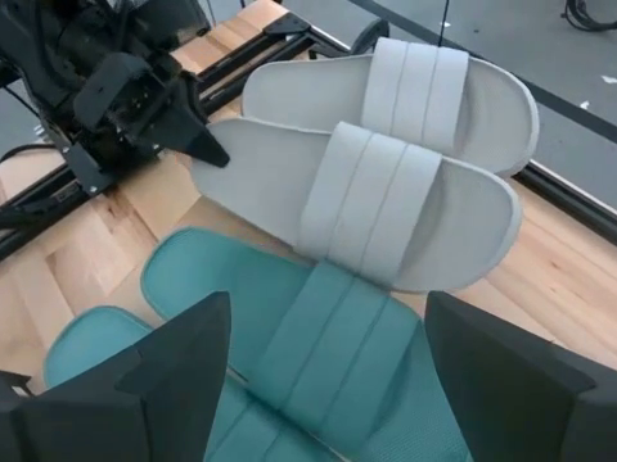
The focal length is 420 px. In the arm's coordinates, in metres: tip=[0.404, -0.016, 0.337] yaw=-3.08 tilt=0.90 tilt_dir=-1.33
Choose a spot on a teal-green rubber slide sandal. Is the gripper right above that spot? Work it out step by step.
Teal-green rubber slide sandal: pixel (330, 359)
Going straight down, the gripper lands at: (372, 397)
Gap right in the picture ≈ -0.023 m
Gap up in the picture ≈ 0.021 m
Picture right, in the arm's axes = (cos(yaw), sin(yaw)) = (cos(-3.08), sin(-3.08)) = (-0.998, -0.062)
Picture up, in the arm's axes = (-sin(yaw), cos(yaw)) = (0.062, -0.998)
Move = gap right × picture right + gap up × picture up = -0.023 × (-0.998, -0.062) + 0.021 × (0.062, -0.998) = (0.024, -0.020) m
New position = tip + move = (0.404, -0.016) + (0.024, -0.020) = (0.428, -0.036) m
Distance to move = √(0.024² + (-0.020)²) = 0.031 m
Lined up (within 0.02 m)? 0.031 ≥ 0.02, so no
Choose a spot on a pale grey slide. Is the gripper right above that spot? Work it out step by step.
Pale grey slide: pixel (382, 207)
Going straight down, the gripper lands at: (372, 397)
Gap right in the picture ≈ 0.017 m
Gap up in the picture ≈ 0.115 m
Picture right, in the arm's axes = (cos(yaw), sin(yaw)) = (cos(-3.08), sin(-3.08)) = (-0.998, -0.062)
Picture up, in the arm's axes = (-sin(yaw), cos(yaw)) = (0.062, -0.998)
Move = gap right × picture right + gap up × picture up = 0.017 × (-0.998, -0.062) + 0.115 × (0.062, -0.998) = (-0.010, -0.116) m
New position = tip + move = (0.404, -0.016) + (-0.010, -0.116) = (0.394, -0.132) m
Distance to move = √((-0.010)² + (-0.116)²) = 0.116 m
Lined up (within 0.02 m)? 0.116 ≥ 0.02, so no
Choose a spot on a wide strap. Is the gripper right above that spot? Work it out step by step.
Wide strap: pixel (410, 111)
Going straight down, the gripper lands at: (372, 397)
Gap right in the picture ≈ 0.047 m
Gap up in the picture ≈ 0.198 m
Picture right, in the arm's axes = (cos(yaw), sin(yaw)) = (cos(-3.08), sin(-3.08)) = (-0.998, -0.062)
Picture up, in the arm's axes = (-sin(yaw), cos(yaw)) = (0.062, -0.998)
Move = gap right × picture right + gap up × picture up = 0.047 × (-0.998, -0.062) + 0.198 × (0.062, -0.998) = (-0.035, -0.201) m
New position = tip + move = (0.404, -0.016) + (-0.035, -0.201) = (0.369, -0.217) m
Distance to move = √((-0.035)² + (-0.201)²) = 0.204 m
Lined up (within 0.02 m)? 0.204 ≥ 0.02, so no
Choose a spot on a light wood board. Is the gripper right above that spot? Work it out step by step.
Light wood board: pixel (568, 288)
Going straight down, the gripper lands at: (372, 397)
Gap right in the picture ≈ 0.209 m
Gap up in the picture ≈ 0.134 m
Picture right, in the arm's axes = (cos(yaw), sin(yaw)) = (cos(-3.08), sin(-3.08)) = (-0.998, -0.062)
Picture up, in the arm's axes = (-sin(yaw), cos(yaw)) = (0.062, -0.998)
Move = gap right × picture right + gap up × picture up = 0.209 × (-0.998, -0.062) + 0.134 × (0.062, -0.998) = (-0.200, -0.147) m
New position = tip + move = (0.404, -0.016) + (-0.200, -0.147) = (0.204, -0.163) m
Distance to move = √((-0.200)² + (-0.147)²) = 0.248 m
Lined up (within 0.02 m)? 0.248 ≥ 0.02, so no
